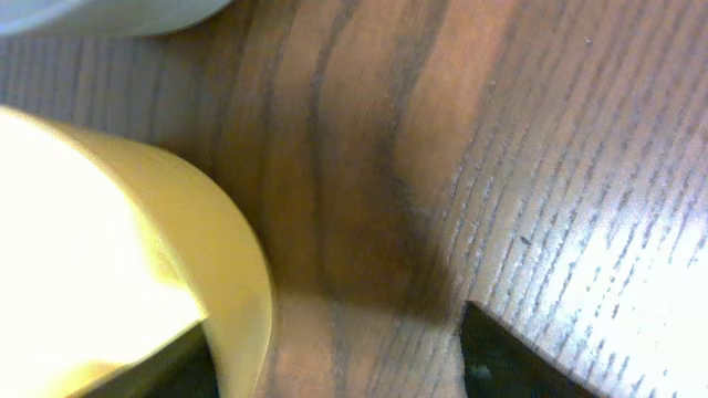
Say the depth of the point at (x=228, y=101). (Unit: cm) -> Around 11 centimeters
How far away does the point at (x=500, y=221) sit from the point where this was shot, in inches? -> Around 4 inches
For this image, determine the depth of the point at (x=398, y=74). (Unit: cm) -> Around 9 centimeters
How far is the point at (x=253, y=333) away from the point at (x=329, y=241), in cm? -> Around 3 centimeters
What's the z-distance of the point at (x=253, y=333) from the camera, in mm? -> Around 99 millimeters
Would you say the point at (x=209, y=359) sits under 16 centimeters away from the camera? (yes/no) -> Yes
